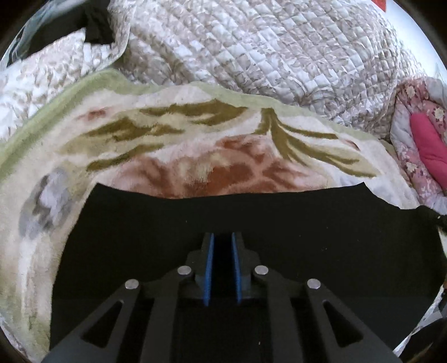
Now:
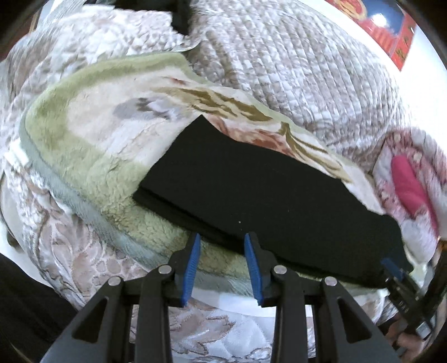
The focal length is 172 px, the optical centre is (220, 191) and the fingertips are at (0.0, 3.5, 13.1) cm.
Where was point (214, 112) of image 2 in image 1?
[134, 151]
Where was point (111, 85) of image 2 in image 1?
[15, 177]
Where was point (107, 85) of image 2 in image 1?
[9, 180]
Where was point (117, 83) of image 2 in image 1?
[20, 167]
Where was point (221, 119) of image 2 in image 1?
[148, 157]
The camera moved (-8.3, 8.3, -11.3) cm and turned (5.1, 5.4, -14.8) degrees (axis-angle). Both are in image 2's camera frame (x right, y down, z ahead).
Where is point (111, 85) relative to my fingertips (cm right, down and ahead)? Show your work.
Same point in image 1: (15, 177)
Lens distortion: too large to triangulate
Depth ~ 17.9 cm
Right of the camera ~ -16.1 cm
Down from the camera ~ -15.7 cm
Offset = (right, down, depth) - fingertips = (-16.1, -15.7, 17.9) - (0.0, 3.5, 13.1) = (-16.1, -19.2, 4.8) cm
Between the fingers? no
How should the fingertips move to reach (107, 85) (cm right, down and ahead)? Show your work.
Same point in image 1: (9, 180)
Lens distortion: too large to triangulate
Depth ~ 17.1 cm
Right of the camera ~ -16.5 cm
Down from the camera ~ -15.5 cm
Offset = (right, down, depth) - fingertips = (-16.5, -15.5, 17.1) - (0.0, 3.5, 13.1) = (-16.5, -19.0, 4.0) cm
Between the fingers? no
